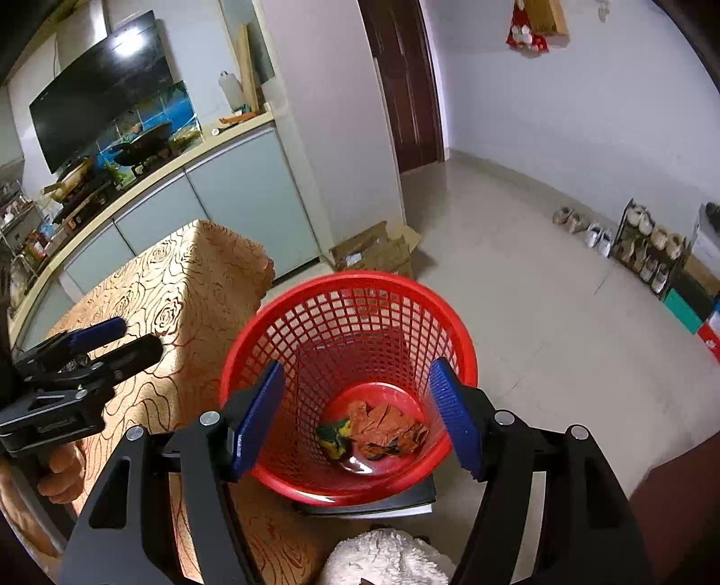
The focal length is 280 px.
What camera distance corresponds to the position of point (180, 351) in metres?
0.245

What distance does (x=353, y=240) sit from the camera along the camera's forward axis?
1034mm

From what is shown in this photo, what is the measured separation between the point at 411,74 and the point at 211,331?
2.049 m

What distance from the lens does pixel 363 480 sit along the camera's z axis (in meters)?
0.257

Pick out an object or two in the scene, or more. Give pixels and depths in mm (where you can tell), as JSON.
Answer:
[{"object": "orange crumpled bag", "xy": [387, 428], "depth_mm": 280}, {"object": "white fluffy cushion", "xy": [378, 558]}, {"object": "red mesh basket", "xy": [360, 288]}]

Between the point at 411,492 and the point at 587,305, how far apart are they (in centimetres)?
108.7

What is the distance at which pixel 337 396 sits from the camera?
0.358 meters

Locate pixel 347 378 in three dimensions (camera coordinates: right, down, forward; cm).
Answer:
(-1.4, 11.0, 35.8)

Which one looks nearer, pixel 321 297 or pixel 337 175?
pixel 321 297

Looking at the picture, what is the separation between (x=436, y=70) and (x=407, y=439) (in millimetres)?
2263

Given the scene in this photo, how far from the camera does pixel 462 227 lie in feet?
4.440

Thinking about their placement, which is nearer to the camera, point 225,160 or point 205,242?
point 205,242

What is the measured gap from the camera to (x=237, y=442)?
67mm

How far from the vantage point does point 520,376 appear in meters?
0.774

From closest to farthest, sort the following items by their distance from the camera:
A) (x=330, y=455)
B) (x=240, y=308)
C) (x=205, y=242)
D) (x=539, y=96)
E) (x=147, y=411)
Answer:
(x=147, y=411), (x=330, y=455), (x=205, y=242), (x=240, y=308), (x=539, y=96)

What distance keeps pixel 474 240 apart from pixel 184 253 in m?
1.250

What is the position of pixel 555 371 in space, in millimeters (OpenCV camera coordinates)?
(673, 258, 743)

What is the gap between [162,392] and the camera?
206 millimetres
